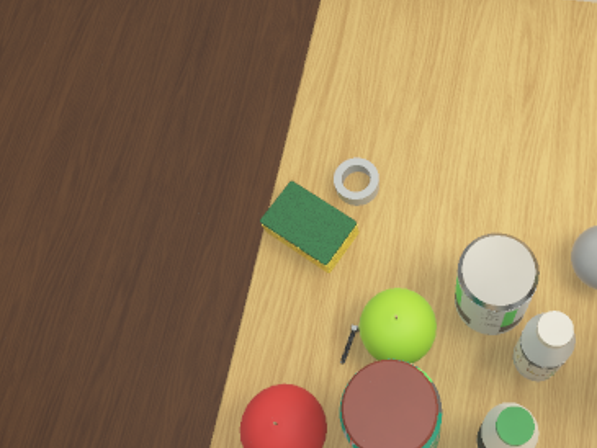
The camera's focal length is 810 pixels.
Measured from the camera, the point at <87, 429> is 1.749 m away.
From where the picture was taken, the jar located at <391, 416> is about 0.651 m away.
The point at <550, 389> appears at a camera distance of 0.785 m.
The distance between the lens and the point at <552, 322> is 0.673 m.
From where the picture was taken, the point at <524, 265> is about 0.719 m away.
